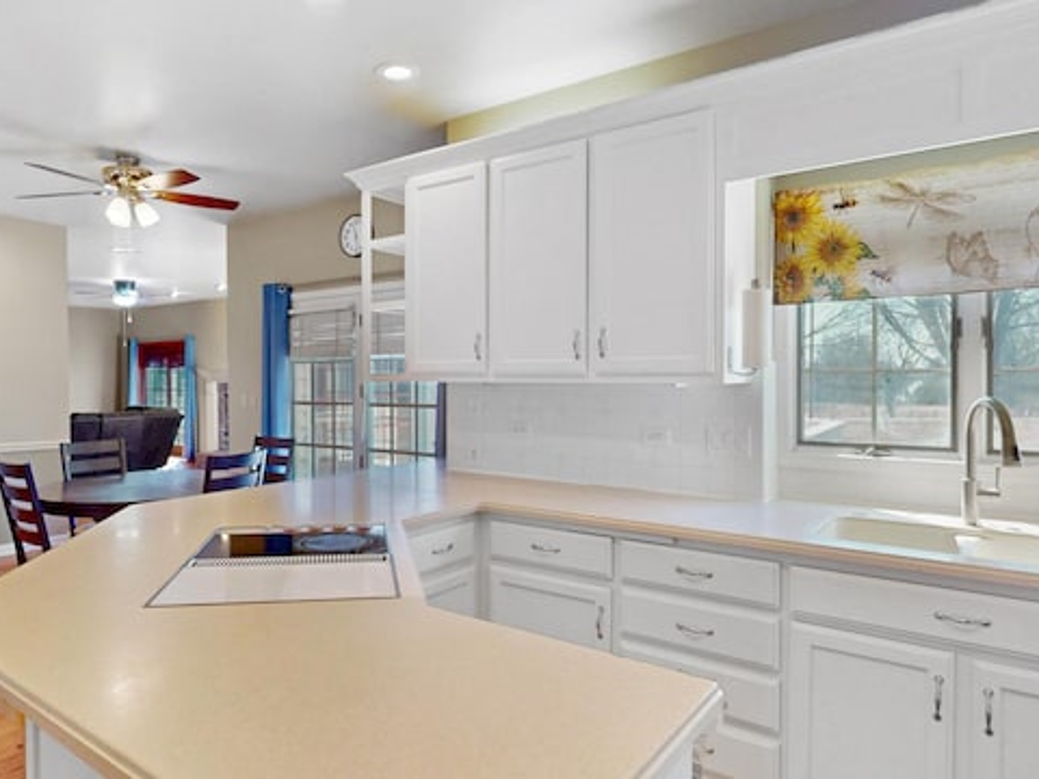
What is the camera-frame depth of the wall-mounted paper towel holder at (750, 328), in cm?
247.3
